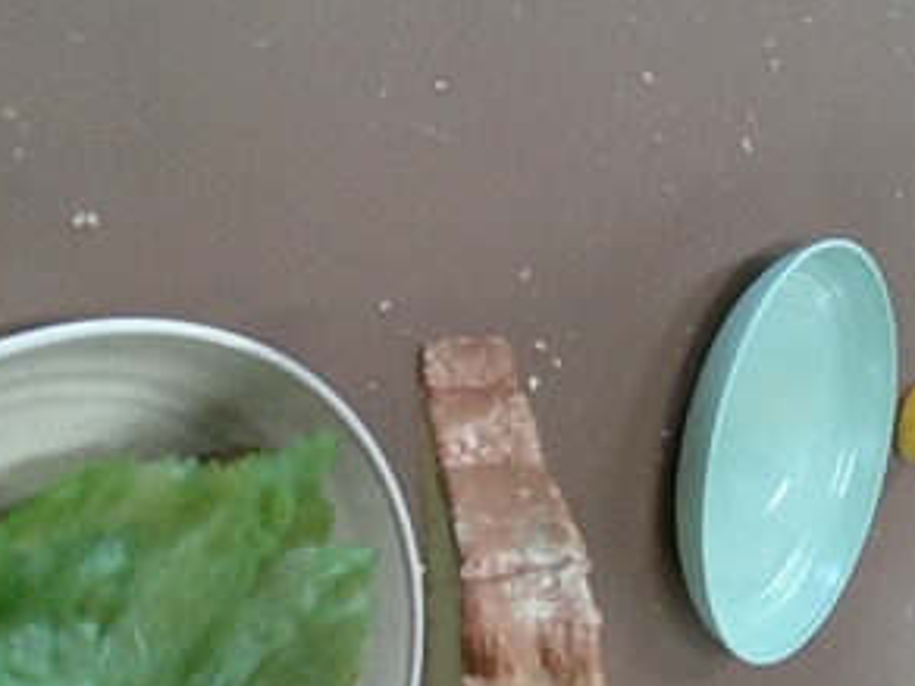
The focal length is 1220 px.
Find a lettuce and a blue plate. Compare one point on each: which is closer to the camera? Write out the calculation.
Lettuce: pixel (142, 659), depth ≈ 27.0 cm
Blue plate: pixel (794, 393), depth ≈ 60.0 cm
Compare the depths: 27.0 < 60.0
Answer: lettuce
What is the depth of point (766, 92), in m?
0.529
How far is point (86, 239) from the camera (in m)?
0.274
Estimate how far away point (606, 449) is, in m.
0.474
